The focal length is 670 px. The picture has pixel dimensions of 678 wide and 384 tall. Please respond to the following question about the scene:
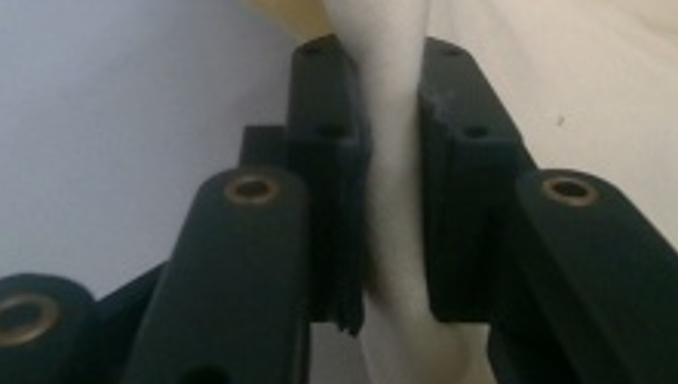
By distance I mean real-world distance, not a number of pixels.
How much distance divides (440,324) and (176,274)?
0.044 meters

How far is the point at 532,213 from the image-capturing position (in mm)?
77

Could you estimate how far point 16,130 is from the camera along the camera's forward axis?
5.58 inches

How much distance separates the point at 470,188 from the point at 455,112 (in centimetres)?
1.2

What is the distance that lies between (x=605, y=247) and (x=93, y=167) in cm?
11.0

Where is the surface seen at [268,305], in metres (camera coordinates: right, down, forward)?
(-0.007, 0.011, 0.063)

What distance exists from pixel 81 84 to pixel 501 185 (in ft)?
0.342

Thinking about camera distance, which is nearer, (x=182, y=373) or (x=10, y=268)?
(x=182, y=373)

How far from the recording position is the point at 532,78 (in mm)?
182

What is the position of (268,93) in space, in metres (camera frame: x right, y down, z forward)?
(-0.017, -0.024, 0.163)

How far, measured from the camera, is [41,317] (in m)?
0.064

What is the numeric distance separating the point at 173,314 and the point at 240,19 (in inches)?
4.75

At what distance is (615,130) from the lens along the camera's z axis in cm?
18.2

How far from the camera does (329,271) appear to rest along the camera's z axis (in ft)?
0.298

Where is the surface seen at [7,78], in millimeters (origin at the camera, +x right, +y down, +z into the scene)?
(-74, -25, 145)

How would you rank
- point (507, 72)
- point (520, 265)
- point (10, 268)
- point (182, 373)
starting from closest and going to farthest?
point (182, 373), point (520, 265), point (10, 268), point (507, 72)

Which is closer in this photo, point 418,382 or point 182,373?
point 182,373

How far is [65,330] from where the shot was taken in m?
0.062

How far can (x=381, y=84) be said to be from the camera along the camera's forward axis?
101 millimetres

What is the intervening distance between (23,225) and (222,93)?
0.053 m

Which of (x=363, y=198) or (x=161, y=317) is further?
(x=363, y=198)

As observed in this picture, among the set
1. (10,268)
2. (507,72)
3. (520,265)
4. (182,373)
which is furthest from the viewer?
(507,72)

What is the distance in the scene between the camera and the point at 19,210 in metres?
0.136
